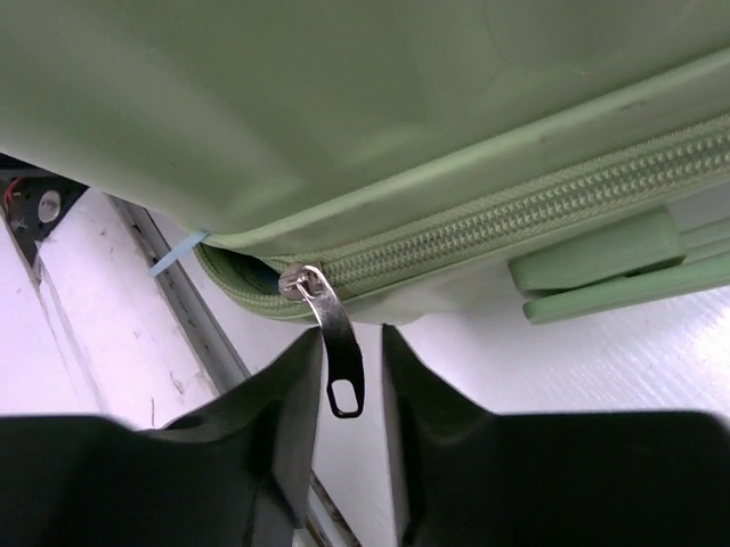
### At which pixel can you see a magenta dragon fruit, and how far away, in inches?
No magenta dragon fruit visible

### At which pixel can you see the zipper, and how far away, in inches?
(512,218), 4.0 inches

